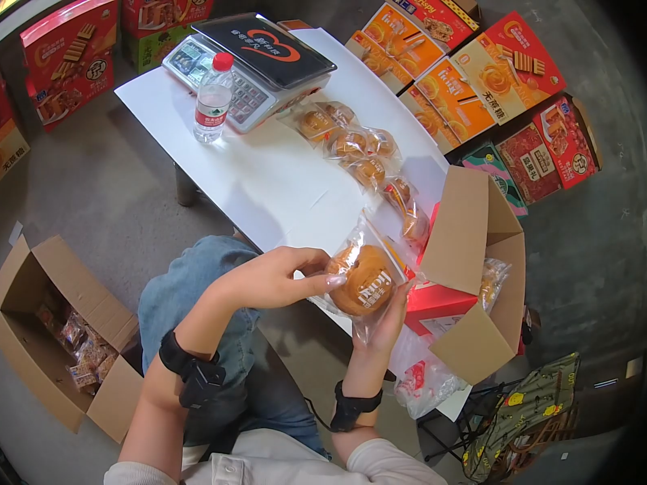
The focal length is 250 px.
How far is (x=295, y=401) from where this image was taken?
396 mm

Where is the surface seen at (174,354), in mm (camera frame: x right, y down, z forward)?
(-155, 122, 211)

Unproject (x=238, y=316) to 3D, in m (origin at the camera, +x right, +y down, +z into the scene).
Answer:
(-0.108, 0.097, 0.297)

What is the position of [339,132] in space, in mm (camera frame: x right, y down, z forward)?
(45, -276, 583)

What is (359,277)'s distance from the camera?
9.77 inches

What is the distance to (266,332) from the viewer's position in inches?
33.76

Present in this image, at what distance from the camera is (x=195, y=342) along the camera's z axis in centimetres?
22.3

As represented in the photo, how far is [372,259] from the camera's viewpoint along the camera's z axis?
25.1 centimetres

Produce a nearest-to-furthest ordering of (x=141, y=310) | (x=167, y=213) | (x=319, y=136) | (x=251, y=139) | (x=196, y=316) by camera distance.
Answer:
(x=196, y=316) < (x=141, y=310) < (x=251, y=139) < (x=319, y=136) < (x=167, y=213)

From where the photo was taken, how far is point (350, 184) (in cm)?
59.7

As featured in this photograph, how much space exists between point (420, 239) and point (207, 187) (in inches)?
20.43

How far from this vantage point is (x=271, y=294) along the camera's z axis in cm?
22.8

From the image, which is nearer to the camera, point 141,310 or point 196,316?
point 196,316

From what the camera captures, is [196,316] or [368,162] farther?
[368,162]

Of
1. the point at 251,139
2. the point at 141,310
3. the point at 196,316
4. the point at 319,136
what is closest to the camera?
the point at 196,316

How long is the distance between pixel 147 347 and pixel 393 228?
583 millimetres

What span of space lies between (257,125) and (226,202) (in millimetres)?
187

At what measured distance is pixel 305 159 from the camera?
0.552 m

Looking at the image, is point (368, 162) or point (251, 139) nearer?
point (251, 139)

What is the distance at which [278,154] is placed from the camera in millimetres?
522

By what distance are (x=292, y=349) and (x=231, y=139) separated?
0.739 m

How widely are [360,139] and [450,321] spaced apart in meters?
0.470

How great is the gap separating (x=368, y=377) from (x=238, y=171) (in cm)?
43.6
